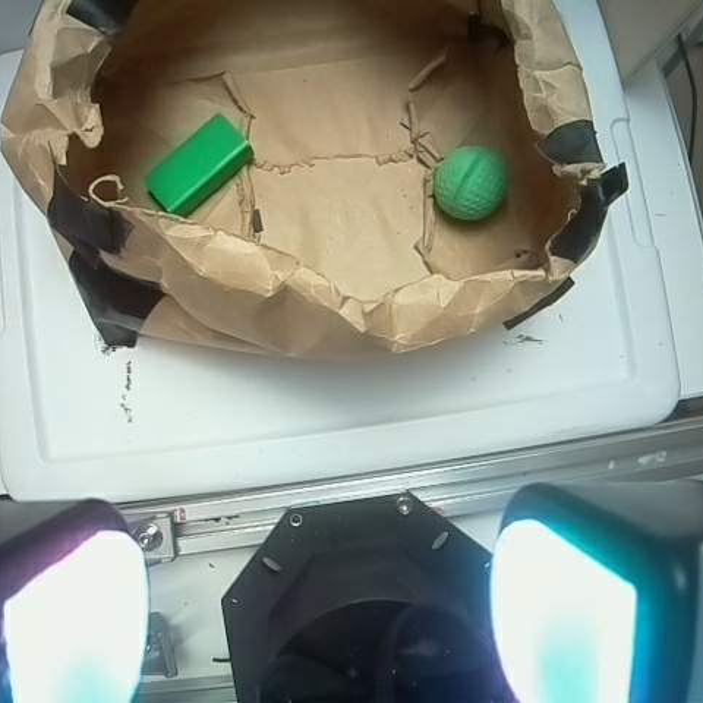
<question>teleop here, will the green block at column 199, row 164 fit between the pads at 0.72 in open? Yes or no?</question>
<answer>No</answer>
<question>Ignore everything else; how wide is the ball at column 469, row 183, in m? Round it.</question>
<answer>0.04 m</answer>
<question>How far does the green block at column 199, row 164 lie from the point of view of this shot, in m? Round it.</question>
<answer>0.28 m</answer>
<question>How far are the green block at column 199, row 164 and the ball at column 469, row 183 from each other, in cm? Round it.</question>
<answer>15 cm</answer>
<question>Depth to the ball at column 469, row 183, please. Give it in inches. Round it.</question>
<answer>10 in</answer>
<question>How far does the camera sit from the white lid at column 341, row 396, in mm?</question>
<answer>284 mm</answer>
